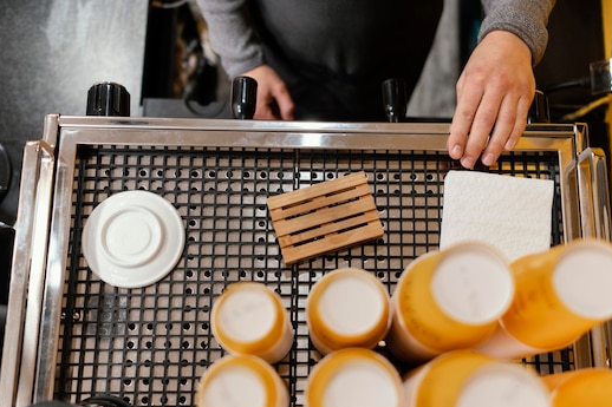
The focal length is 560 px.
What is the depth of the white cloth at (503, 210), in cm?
95.6
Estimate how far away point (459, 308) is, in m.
0.60
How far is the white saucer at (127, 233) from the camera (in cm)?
91.7
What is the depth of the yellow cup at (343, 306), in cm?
67.4
